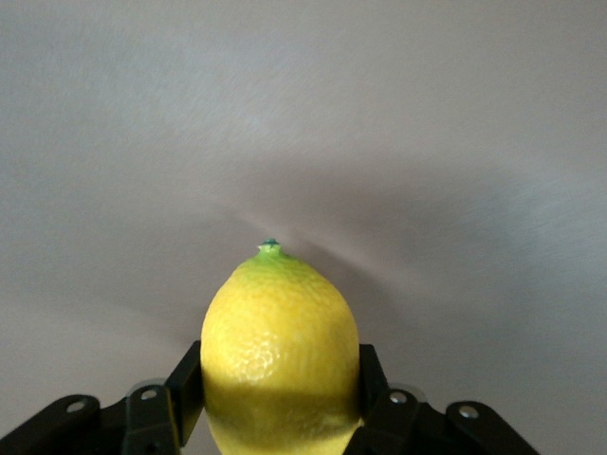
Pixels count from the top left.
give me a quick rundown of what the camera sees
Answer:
A yellow lemon with a greenish stem end sits between two black gripper fingers at the bottom of the view. Behind it is a plain greyish surface with soft shadows and patches of light, and nothing else is in view.
Of the two, the lemon near [281, 352] and pixel [536, 313], which one is farther back?
Answer:
pixel [536, 313]
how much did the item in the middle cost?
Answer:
I can't tell its price from a photo.
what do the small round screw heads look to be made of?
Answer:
Shiny metal
Length of the straight line joining the lemon near [281, 352] and pixel [450, 277] in mm?
Answer:
around 111 mm
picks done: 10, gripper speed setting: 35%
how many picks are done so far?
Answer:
10 picks
how far away is pixel [163, 257] from the camera in this shot
I need it in mm.
Answer:
around 192 mm
